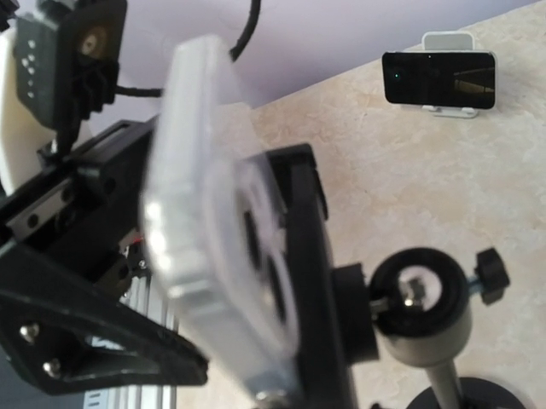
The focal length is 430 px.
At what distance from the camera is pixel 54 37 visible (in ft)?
0.41

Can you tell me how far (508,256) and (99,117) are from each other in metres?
0.69

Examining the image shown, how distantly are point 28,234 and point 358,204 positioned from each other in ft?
1.31

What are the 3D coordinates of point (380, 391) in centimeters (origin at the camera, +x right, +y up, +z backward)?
(9.9, -16.6, -36.2)

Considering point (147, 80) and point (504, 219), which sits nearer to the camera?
point (504, 219)

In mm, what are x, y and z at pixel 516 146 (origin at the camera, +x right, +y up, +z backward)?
(285, 68, -458)

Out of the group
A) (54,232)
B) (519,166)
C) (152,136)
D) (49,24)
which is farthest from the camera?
(519,166)

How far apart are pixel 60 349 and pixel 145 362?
0.119 ft

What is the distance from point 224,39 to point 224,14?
1.67 inches

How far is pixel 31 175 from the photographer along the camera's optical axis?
7.09 inches

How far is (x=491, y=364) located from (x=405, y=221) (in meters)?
0.18

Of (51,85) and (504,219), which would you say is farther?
(504,219)

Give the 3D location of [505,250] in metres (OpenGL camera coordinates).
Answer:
(0.230, -0.045, -0.392)

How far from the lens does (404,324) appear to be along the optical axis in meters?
0.12

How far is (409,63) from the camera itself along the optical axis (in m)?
0.51

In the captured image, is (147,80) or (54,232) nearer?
(54,232)

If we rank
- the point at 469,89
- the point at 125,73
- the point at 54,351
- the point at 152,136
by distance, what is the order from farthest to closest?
the point at 125,73, the point at 469,89, the point at 152,136, the point at 54,351

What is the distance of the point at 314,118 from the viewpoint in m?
0.64

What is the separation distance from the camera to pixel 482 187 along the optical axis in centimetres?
44.6

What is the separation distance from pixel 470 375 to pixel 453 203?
18.7 centimetres

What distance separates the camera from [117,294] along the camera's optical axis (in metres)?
0.20

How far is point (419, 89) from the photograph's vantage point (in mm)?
524

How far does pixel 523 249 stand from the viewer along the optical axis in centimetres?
38.4
